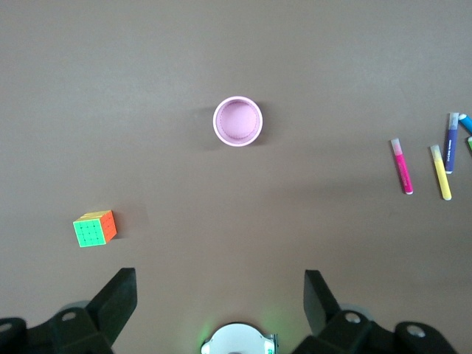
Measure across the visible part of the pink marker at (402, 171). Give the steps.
Physical size ≈ 13.0 cm
Opposite edges: (394, 138), (409, 194)
Size in the image = √((409 − 394)² + (194 − 138)²) = 58 px
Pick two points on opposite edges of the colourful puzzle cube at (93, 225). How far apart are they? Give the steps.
Physical size ≈ 7.4 cm
Opposite edges: (91, 213), (98, 245)
Size in the image = √((98 − 91)² + (245 − 213)²) = 33 px
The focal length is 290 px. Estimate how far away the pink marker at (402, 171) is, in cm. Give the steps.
Distance from the camera = focal length × physical size / size in the image = 290 × 13.0 / 58 = 65.0 cm
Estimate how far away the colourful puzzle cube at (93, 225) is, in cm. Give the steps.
Distance from the camera = focal length × physical size / size in the image = 290 × 7.4 / 33 = 65.0 cm
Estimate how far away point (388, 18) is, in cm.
56.4
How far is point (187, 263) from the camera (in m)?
0.687
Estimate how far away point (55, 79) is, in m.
0.596
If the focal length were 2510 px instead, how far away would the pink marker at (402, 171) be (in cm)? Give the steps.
Distance from the camera = focal length × physical size / size in the image = 2510 × 13.0 / 58 = 562.6 cm
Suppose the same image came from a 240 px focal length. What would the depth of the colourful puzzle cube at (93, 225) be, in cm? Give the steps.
Distance from the camera = focal length × physical size / size in the image = 240 × 7.4 / 33 = 53.8 cm
